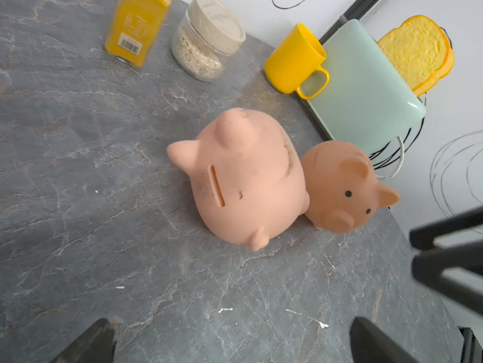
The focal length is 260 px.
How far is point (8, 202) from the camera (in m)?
0.166
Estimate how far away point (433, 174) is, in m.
0.581
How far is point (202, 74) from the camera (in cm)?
35.0
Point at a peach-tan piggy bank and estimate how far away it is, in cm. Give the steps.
Location: (338, 189)
Edge pixels: (305, 215), (370, 161)
Span in the image = sqrt((370 - 305)^2 + (215 - 161)^2) = 85 px
True span ≈ 9.9 cm
Depth = focal length * true span / span in the image = 260 * 9.9 / 85 = 30.3 cm
